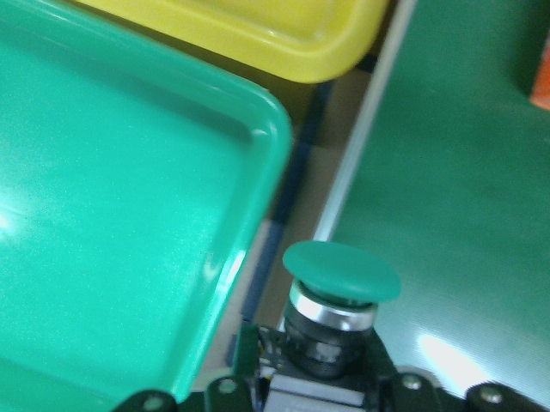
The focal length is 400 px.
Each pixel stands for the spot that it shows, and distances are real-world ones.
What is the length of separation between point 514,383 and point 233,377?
0.155 meters

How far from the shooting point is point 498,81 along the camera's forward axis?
166 millimetres

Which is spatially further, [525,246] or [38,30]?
[38,30]

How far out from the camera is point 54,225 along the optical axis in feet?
0.804

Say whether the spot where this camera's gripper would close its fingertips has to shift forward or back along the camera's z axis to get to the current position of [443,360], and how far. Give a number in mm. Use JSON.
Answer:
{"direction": "forward", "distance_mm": 33}

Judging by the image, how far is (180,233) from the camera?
0.248 metres

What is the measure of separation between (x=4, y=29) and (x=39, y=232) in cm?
11.7

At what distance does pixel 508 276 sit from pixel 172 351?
0.203m

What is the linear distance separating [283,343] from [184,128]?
14.6 centimetres

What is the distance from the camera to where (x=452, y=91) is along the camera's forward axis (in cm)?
16.7

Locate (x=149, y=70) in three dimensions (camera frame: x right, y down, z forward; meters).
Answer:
(-0.068, -0.074, 0.215)

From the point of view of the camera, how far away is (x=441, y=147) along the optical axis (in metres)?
0.172

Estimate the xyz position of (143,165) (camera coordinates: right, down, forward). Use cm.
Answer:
(-7.9, -2.5, 23.8)

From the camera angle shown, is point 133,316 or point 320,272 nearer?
point 320,272

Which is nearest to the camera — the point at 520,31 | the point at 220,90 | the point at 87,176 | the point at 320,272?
the point at 320,272

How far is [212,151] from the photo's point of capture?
237 millimetres

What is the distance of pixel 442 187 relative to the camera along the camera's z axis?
0.176m

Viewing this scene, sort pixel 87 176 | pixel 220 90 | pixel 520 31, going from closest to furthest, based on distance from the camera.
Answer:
1. pixel 520 31
2. pixel 220 90
3. pixel 87 176

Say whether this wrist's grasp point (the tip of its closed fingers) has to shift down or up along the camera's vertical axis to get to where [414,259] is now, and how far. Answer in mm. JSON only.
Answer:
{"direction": "up", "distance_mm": 34}

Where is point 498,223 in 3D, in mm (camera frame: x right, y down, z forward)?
(100, 7, 179)

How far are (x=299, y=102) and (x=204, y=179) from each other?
0.240 ft

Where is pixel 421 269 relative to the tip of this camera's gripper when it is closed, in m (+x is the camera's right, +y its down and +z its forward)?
(0.055, -0.029, 0.023)

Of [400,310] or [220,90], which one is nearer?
[400,310]

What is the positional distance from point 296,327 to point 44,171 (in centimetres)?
19.0

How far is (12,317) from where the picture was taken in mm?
258

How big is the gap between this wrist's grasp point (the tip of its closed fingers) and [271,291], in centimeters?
9.6

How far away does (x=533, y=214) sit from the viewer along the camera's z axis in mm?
178
